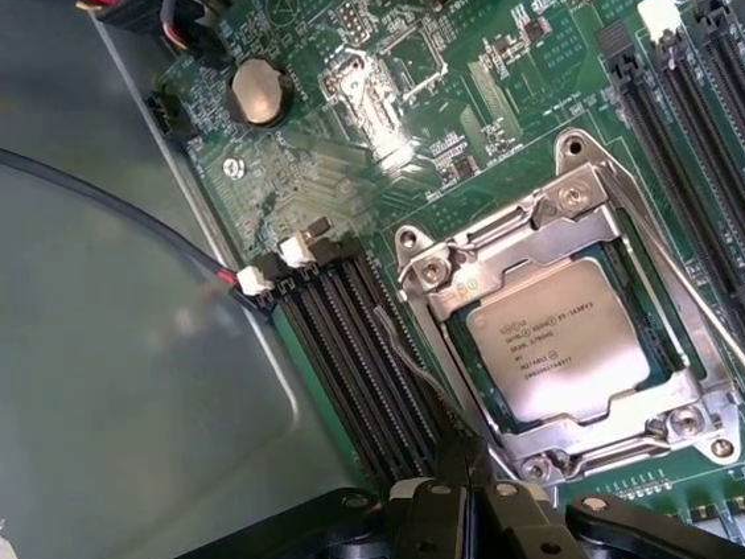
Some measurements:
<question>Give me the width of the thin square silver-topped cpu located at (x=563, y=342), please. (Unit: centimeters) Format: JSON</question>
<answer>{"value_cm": 4.3}</answer>
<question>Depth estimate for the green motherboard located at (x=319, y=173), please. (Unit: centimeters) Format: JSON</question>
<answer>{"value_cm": 17.2}</answer>
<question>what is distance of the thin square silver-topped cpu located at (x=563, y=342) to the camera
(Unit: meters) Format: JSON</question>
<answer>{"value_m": 0.148}</answer>
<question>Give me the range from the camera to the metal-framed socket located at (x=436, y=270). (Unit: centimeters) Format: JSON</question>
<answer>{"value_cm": 15.9}</answer>
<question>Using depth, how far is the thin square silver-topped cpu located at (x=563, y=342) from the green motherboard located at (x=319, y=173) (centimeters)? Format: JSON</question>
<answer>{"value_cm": 9.5}</answer>
